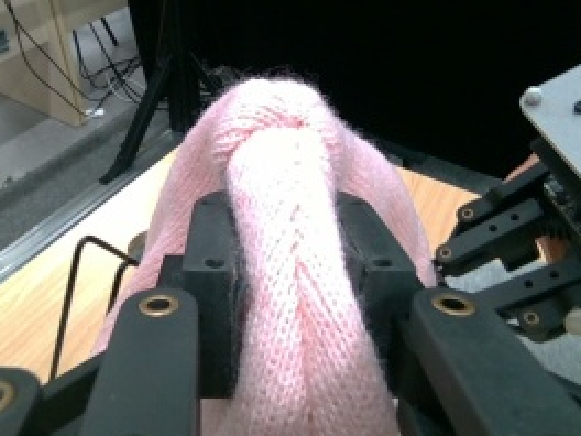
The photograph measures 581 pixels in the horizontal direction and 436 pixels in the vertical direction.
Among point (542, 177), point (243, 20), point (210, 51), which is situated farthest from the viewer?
point (210, 51)

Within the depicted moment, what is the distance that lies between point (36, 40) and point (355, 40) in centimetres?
92.1

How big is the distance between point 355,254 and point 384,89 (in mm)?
1264

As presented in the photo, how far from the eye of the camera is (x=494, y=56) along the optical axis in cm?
110.3

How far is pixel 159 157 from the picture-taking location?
151.0cm

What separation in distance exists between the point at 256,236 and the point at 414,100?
49.43 inches

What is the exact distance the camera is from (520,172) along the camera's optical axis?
23.5 centimetres

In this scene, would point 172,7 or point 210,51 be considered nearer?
point 172,7

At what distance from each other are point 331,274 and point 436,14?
1.16 metres

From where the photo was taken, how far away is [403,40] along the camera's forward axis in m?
1.17

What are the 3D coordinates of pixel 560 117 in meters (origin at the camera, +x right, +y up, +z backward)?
(0.092, 0.035, -0.175)

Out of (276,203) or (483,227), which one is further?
(483,227)

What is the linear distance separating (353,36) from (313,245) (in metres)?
1.25

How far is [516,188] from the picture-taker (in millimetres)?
230

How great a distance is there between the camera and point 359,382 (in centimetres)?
7.8

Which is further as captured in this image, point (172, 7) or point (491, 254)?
point (172, 7)

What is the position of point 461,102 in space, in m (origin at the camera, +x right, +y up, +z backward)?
(0.409, 0.282, -1.210)

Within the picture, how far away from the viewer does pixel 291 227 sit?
0.286 ft

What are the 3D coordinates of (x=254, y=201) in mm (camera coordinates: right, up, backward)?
(-7, 3, -92)

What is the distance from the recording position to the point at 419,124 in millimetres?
1303

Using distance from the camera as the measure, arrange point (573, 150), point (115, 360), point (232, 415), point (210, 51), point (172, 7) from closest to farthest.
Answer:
point (115, 360), point (232, 415), point (573, 150), point (172, 7), point (210, 51)

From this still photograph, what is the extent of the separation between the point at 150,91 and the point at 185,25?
218 millimetres

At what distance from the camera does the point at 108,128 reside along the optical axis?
158.7cm
